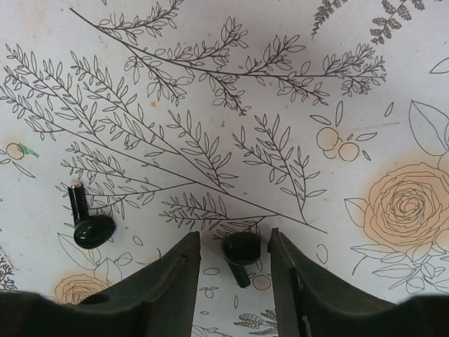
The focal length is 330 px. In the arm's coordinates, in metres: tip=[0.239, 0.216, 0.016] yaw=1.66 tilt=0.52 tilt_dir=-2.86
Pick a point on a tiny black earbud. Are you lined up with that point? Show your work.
Tiny black earbud: pixel (242, 247)
Where the gripper would land: (234, 239)
Error right in the image ≈ 0.004 m
Error up in the image ≈ -0.003 m
Image right, in the arm's axes = (cos(yaw), sin(yaw)) = (cos(1.66), sin(1.66)) = (-0.089, 0.996)
Image up, in the arm's axes = (-sin(yaw), cos(yaw)) = (-0.996, -0.089)
Move = error right * image right + error up * image up = 0.004 * (-0.089, 0.996) + (-0.003) * (-0.996, -0.089) = (0.003, 0.004) m
Target = tip + move = (0.239, 0.216) + (0.003, 0.004) = (0.242, 0.220) m
Distance to move = sqrt(0.003^2 + 0.004^2) = 0.005 m
Lined up (within 0.02 m)? 0.005 < 0.02, so yes
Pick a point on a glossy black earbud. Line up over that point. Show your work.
Glossy black earbud: pixel (93, 230)
Where the gripper would land: (234, 239)
Error right in the image ≈ -0.065 m
Error up in the image ≈ 0.004 m
Image right, in the arm's axes = (cos(yaw), sin(yaw)) = (cos(1.66), sin(1.66)) = (-0.089, 0.996)
Image up, in the arm's axes = (-sin(yaw), cos(yaw)) = (-0.996, -0.089)
Move = error right * image right + error up * image up = -0.065 * (-0.089, 0.996) + 0.004 * (-0.996, -0.089) = (0.002, -0.065) m
Target = tip + move = (0.239, 0.216) + (0.002, -0.065) = (0.241, 0.151) m
Distance to move = sqrt(0.002^2 + (-0.065)^2) = 0.065 m
Lined up already (within 0.02 m)? 0.065 >= 0.02, so no
